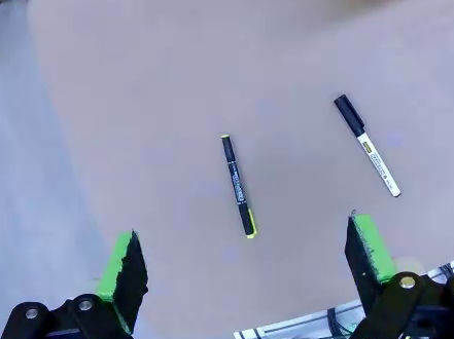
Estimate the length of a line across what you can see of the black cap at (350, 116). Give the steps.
Real span: about 5.0 cm
Opposite edges: (338, 97), (362, 133)
Span in the image = sqrt((362 - 338)^2 + (133 - 97)^2) = 43 px
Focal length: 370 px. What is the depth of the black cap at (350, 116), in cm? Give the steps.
Distance = focal length * real span / span in the image = 370 * 5.0 / 43 = 43.0 cm
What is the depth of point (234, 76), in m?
0.45
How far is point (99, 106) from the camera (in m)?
0.51
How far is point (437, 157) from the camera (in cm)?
39.1
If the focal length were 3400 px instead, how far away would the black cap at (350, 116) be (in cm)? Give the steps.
Distance = focal length * real span / span in the image = 3400 * 5.0 / 43 = 395.3 cm
